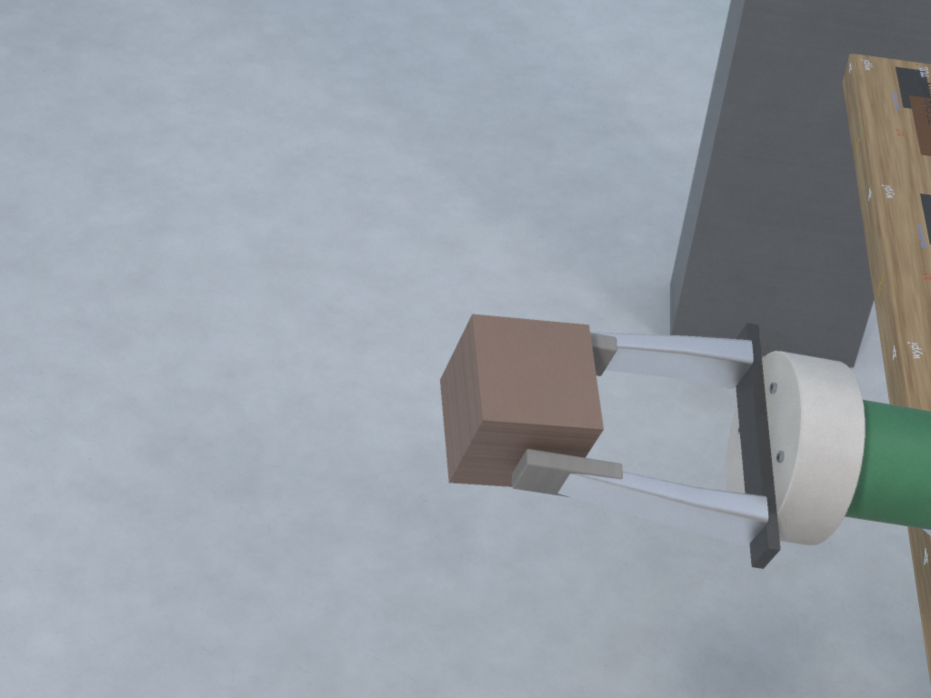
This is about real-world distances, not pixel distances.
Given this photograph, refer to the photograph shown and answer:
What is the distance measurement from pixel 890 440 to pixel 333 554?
53.81 inches

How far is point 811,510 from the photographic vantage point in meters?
0.756

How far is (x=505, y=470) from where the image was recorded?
29.76 inches

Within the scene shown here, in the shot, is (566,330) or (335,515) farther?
(335,515)

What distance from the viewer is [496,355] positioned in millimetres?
740

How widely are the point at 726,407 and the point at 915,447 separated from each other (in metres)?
1.601

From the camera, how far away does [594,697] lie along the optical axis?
77.09 inches

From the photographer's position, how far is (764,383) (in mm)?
792

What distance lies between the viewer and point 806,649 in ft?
6.713

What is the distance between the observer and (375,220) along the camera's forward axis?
2.619 metres

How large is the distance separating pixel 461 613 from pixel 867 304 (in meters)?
0.726

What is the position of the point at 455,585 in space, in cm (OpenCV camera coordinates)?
(-1.1, 26.5, 206.7)

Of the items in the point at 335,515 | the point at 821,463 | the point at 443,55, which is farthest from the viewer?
the point at 443,55

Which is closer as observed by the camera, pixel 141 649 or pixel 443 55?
pixel 141 649

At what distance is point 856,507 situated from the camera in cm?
77.8

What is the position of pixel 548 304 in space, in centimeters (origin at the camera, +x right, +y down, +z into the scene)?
(11.3, -6.0, 250.3)

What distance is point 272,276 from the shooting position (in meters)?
2.488

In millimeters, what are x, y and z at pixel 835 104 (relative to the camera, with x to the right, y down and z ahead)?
(445, -294, 2220)

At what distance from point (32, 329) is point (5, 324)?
3.5 centimetres

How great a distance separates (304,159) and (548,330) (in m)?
2.008

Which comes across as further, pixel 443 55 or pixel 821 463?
pixel 443 55

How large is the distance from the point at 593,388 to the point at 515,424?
3.9 centimetres

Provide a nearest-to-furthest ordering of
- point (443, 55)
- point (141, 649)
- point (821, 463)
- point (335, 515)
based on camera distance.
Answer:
1. point (821, 463)
2. point (141, 649)
3. point (335, 515)
4. point (443, 55)
